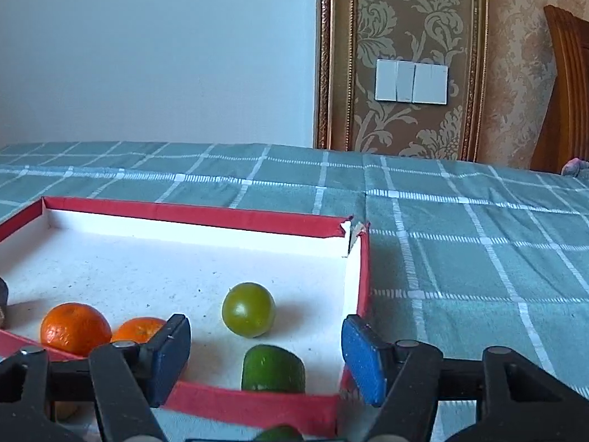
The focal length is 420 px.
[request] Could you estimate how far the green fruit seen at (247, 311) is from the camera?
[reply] I'd estimate 25.1 centimetres.
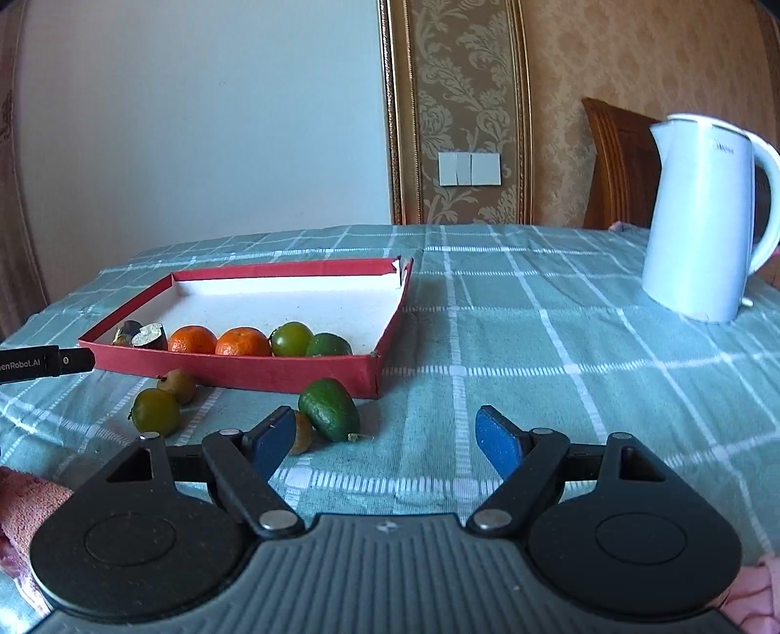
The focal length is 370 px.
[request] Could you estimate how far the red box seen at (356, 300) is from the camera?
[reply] I'd estimate 38.1 centimetres.
